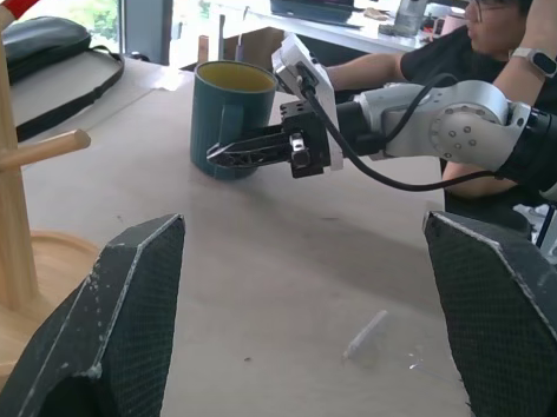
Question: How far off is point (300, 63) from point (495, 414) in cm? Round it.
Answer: Close to 30 centimeters.

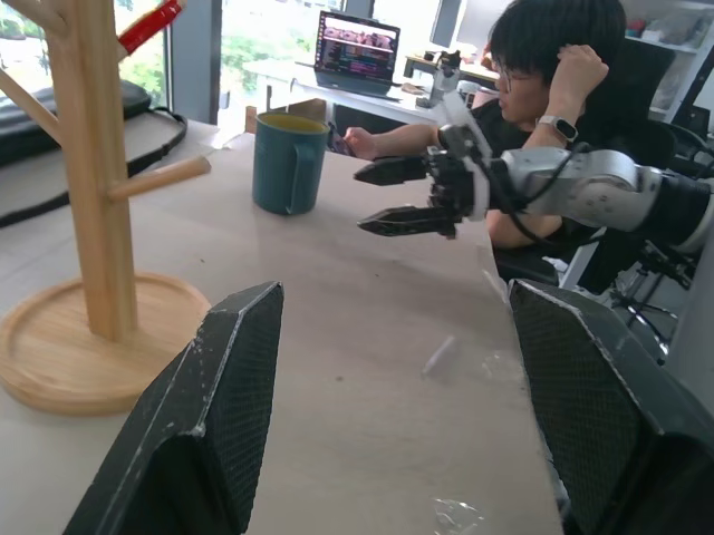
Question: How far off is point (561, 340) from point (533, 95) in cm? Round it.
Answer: Close to 91 centimeters.

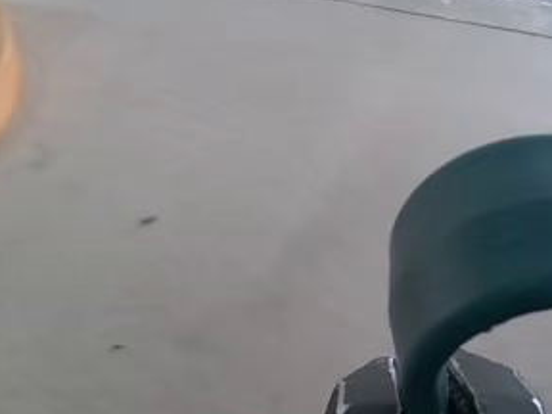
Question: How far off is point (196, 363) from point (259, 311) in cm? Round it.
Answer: Close to 2 centimeters.

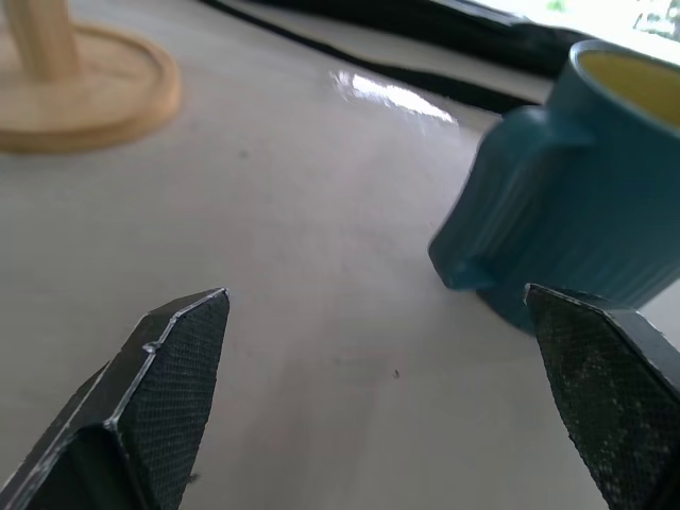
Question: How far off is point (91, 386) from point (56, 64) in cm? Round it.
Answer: Close to 23 centimeters.

